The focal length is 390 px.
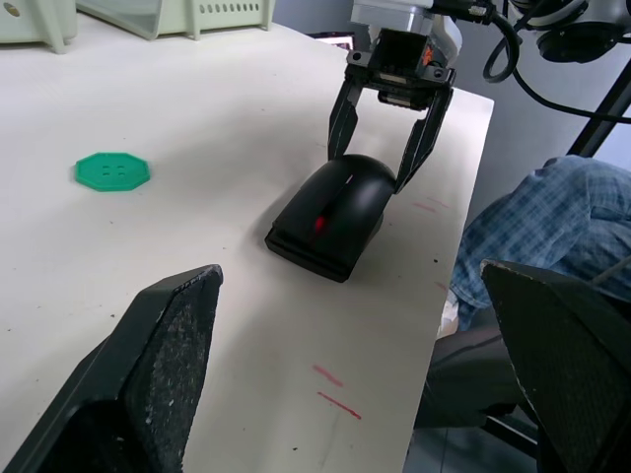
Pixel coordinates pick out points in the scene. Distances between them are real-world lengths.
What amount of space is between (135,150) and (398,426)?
0.871 ft

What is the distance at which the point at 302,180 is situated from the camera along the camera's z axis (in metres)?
0.319

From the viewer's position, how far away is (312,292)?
226 millimetres

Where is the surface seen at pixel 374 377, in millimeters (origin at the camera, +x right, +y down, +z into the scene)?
(27, 70, 189)

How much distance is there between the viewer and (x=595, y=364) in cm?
6.3

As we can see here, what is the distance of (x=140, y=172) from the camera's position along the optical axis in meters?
0.273

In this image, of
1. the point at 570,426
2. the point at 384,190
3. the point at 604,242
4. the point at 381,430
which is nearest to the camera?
the point at 570,426

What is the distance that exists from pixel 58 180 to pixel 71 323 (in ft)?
0.396

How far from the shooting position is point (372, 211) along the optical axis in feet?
0.855

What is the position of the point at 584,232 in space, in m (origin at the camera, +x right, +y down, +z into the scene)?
(0.585, -0.003, 0.849)

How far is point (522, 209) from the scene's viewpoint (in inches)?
33.61

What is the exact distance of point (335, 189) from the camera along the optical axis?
0.849 ft

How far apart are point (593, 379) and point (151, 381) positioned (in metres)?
0.073

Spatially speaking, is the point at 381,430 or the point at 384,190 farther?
the point at 384,190

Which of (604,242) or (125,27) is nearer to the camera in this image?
(125,27)

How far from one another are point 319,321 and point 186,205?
12.3 cm

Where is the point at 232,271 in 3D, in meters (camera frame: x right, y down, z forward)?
(-0.050, 0.022, 0.224)

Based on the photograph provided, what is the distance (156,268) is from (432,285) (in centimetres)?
17.0

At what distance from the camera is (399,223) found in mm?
304

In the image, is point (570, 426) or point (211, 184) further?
point (211, 184)

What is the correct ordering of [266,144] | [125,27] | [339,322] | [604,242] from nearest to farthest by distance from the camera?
[339,322] < [266,144] < [125,27] < [604,242]

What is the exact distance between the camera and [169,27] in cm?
52.1

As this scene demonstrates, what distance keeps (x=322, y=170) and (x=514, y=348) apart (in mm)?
207
